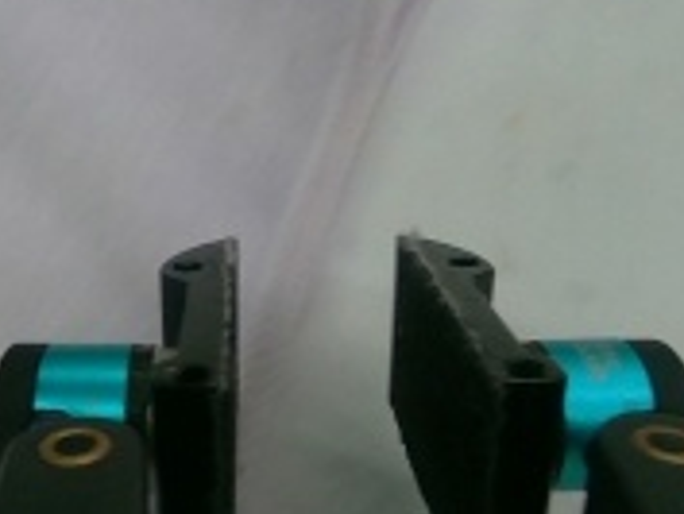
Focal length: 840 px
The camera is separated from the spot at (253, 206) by 14.0 cm.
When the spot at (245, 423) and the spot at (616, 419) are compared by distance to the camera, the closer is the spot at (616, 419).
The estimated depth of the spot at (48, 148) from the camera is 14.8 cm.
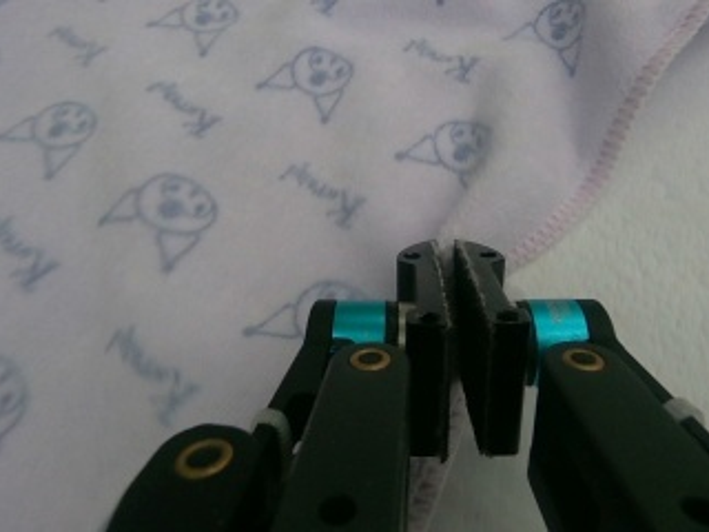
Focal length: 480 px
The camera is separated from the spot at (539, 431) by 6.9 cm.
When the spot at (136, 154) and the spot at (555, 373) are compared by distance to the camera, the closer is the spot at (555, 373).
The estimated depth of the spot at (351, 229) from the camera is 12.6 cm.
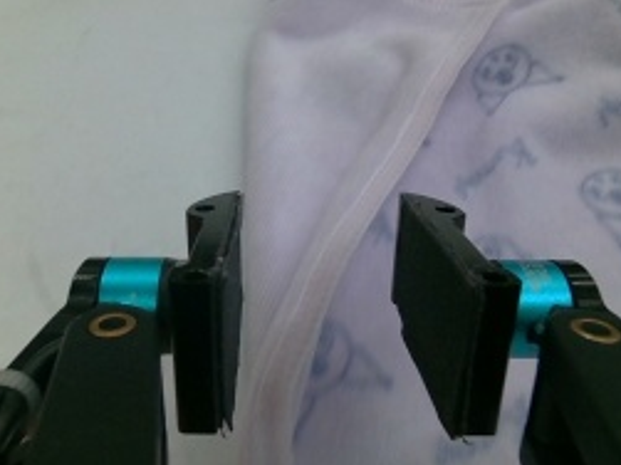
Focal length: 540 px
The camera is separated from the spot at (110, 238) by 15.7 cm.
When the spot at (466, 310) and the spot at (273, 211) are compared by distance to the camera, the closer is the spot at (466, 310).
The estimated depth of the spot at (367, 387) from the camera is 13.4 cm.
